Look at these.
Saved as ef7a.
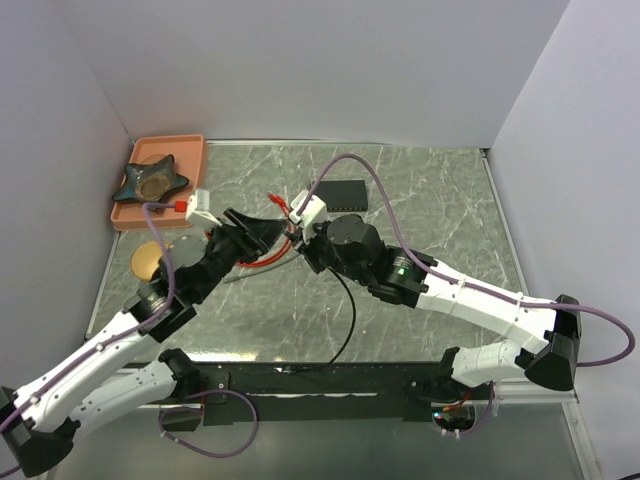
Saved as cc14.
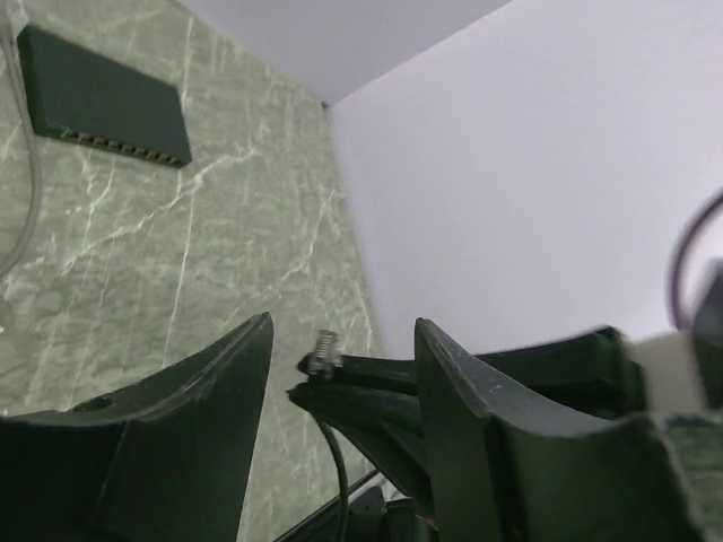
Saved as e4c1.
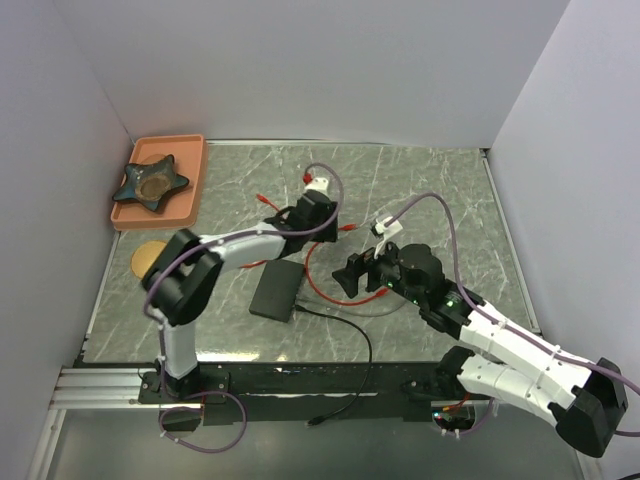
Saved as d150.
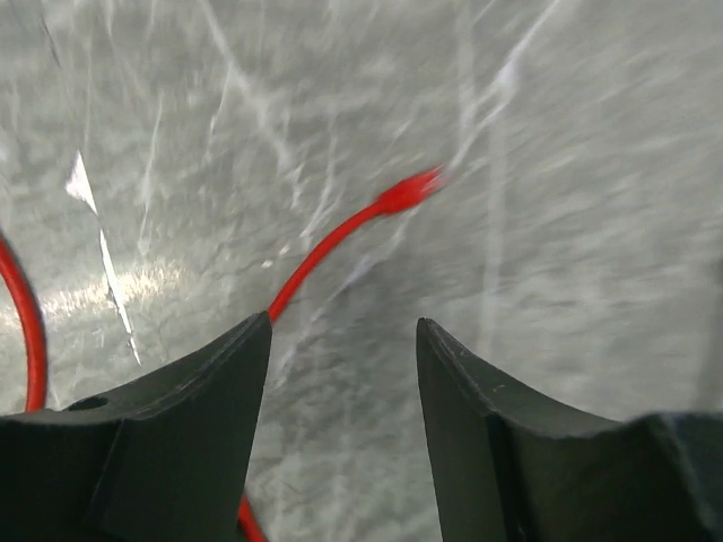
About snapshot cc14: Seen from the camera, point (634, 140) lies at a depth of 26.5 inches.
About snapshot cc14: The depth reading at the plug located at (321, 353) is 6.8 inches.
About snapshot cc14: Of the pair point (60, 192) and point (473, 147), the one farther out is point (473, 147).
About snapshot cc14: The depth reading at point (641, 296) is 26.2 inches.
